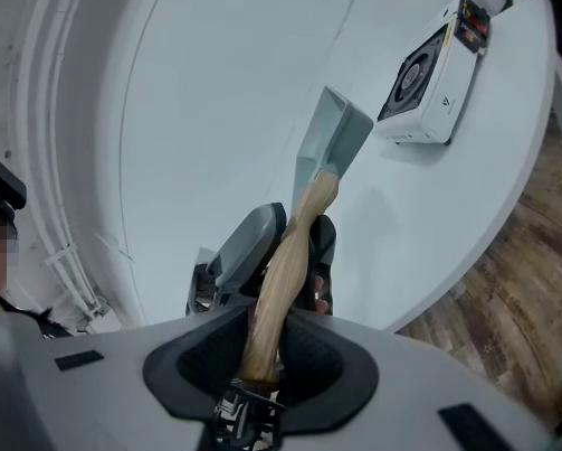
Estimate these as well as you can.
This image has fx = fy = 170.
<question>Quick one: depth of the spot at (152, 114)? Roughly is fine.</question>
<answer>69 cm.</answer>
<question>What's the depth to the spot at (407, 159)? Roughly is fine.</question>
<answer>35 cm.</answer>
<question>Figure out whether the spot at (403, 253) or the spot at (158, 212) is nearer the camera.</question>
<answer>The spot at (403, 253).</answer>
<question>In this image, which is closer: the spot at (374, 113) or the spot at (238, 201)?</question>
<answer>The spot at (374, 113).</answer>
<question>Distance of the spot at (117, 251) from the lens? Roughly is fine.</question>
<answer>126 cm.</answer>
<question>So how far is the spot at (117, 251) from the spot at (152, 114)? Roughly is fine.</question>
<answer>141 cm.</answer>
<question>Give the 3D distance separating the spot at (238, 201) and the spot at (403, 253). Roughly is fine.</question>
<answer>73 cm.</answer>
